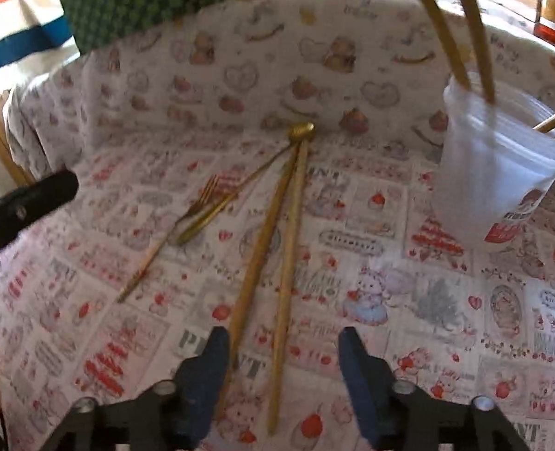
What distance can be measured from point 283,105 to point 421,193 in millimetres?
156

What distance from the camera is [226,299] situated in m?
0.16

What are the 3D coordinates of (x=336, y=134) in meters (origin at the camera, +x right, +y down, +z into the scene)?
(0.059, -0.093, 0.275)

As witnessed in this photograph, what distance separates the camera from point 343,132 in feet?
0.89

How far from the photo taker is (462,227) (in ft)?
0.54

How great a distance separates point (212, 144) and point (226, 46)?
0.11 metres

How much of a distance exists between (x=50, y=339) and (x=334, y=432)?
21.0 cm

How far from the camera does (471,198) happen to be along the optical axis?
148mm

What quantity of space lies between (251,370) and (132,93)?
0.34 metres

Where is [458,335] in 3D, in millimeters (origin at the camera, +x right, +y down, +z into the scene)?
(104, 60, 129)

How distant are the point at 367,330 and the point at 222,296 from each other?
87 mm

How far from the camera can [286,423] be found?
11.2cm

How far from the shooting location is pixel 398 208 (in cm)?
20.0

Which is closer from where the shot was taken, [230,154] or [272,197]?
[272,197]

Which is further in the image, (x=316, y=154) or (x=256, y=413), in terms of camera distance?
(x=316, y=154)

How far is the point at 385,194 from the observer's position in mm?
211

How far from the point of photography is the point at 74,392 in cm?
12.5

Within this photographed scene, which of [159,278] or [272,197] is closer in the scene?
[159,278]

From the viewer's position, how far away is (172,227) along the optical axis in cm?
21.2

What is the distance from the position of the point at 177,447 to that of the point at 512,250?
0.24m

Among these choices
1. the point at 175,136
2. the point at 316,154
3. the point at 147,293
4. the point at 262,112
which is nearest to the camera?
the point at 147,293

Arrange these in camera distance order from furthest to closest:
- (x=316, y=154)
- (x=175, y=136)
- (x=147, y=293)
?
(x=175, y=136) > (x=316, y=154) > (x=147, y=293)

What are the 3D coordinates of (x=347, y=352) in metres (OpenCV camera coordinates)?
(0.026, 0.046, 0.094)
